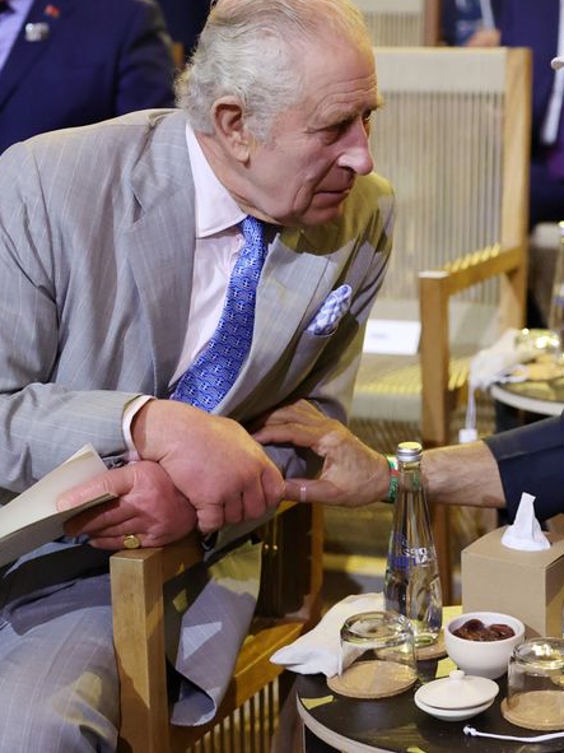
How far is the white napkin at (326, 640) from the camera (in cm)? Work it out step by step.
Endpoints: (286, 670), (382, 593)
Physical size ≈ 16.3 cm
Size in pixels = √((382 - 286)² + (670 - 593)²) = 123 px
Focal length ≈ 1410 px
Distance = focal length · physical size / size in pixels = 1410 · 16.3 / 123 = 186.9 cm
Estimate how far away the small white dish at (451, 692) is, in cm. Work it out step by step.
Endpoints: (420, 686), (490, 706)
Physical size ≈ 9.1 cm
Size in pixels = √((490 - 420)² + (706 - 686)²) = 73 px
Distance = focal length · physical size / size in pixels = 1410 · 9.1 / 73 = 175.8 cm
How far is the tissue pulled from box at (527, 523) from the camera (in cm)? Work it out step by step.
Endpoints: (525, 492), (525, 552)
Physical size ≈ 8.3 cm
Size in pixels = 552 - 492 = 60 px
Distance = focal length · physical size / size in pixels = 1410 · 8.3 / 60 = 195.1 cm
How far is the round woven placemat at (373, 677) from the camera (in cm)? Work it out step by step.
Endpoints: (327, 679), (418, 679)
Physical size ≈ 11.7 cm
Size in pixels = 418 - 327 = 91 px
Distance = focal length · physical size / size in pixels = 1410 · 11.7 / 91 = 181.3 cm
